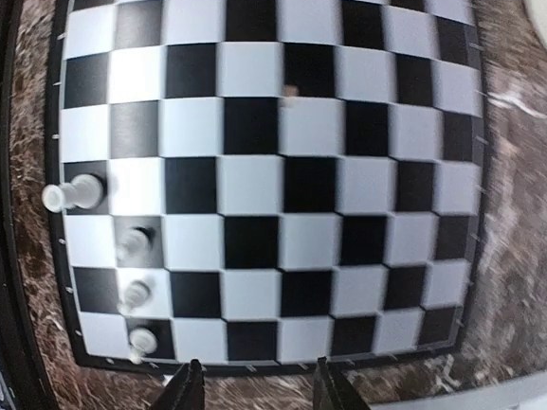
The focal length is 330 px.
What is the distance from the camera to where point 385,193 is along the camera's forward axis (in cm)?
17.7

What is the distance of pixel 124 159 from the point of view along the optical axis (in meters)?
0.163

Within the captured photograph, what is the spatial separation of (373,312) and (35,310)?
0.784ft

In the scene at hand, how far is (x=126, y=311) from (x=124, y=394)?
8.9 cm

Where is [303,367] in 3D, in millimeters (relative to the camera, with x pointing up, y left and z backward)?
(-104, -20, -190)

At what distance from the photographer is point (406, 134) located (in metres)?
0.174

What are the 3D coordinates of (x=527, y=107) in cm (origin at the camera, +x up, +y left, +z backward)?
(7.8, -20.2, -19.6)

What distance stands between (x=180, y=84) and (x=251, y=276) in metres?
0.112

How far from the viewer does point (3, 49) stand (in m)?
0.158

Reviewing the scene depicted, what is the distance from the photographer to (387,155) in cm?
17.4

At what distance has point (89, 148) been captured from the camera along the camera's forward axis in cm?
16.0

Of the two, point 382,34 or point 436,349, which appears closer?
point 382,34

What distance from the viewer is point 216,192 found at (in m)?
0.170

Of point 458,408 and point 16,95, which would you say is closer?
point 16,95

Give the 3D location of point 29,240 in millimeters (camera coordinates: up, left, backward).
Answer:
(-23, 168, -179)

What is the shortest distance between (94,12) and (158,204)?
123 millimetres

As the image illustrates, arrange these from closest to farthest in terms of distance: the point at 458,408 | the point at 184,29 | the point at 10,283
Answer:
the point at 184,29, the point at 10,283, the point at 458,408

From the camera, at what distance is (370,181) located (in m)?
0.176

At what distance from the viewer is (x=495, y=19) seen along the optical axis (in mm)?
184

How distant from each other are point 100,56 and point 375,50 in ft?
0.513

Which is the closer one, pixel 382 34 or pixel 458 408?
pixel 382 34

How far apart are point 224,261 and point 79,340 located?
11.7cm

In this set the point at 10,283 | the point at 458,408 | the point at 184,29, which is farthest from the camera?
the point at 458,408
